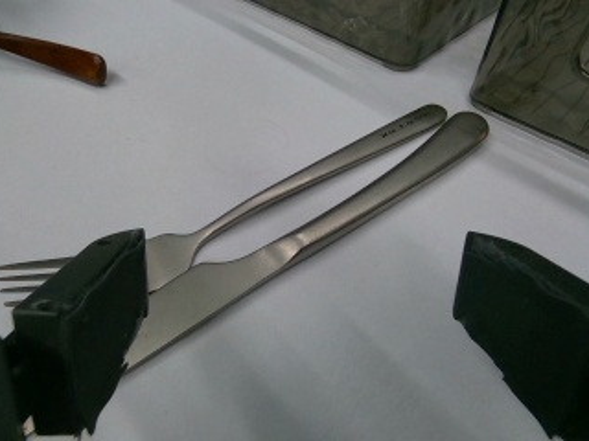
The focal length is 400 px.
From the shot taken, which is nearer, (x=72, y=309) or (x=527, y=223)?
(x=72, y=309)

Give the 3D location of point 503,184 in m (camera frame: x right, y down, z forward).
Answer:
(0.082, -0.014, 0.165)

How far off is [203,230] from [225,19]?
0.172 metres

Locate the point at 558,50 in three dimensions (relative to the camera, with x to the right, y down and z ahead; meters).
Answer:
(0.099, -0.064, 0.159)

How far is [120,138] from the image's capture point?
192 mm

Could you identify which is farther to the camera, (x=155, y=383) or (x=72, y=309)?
(x=155, y=383)

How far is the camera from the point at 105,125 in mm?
198

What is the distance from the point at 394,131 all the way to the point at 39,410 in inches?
6.58

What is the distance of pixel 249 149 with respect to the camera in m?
0.183

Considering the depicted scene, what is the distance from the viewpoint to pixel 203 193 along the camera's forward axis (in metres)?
0.168

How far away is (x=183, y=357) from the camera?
0.413ft

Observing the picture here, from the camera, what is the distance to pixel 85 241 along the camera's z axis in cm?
15.4

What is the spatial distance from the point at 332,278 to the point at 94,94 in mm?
172

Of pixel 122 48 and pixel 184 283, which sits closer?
pixel 184 283

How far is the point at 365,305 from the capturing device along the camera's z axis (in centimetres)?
13.5

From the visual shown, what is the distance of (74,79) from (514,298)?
247 mm

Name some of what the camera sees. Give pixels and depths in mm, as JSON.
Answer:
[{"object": "fork", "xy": [286, 188], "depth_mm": 167}]

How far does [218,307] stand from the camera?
0.443 feet
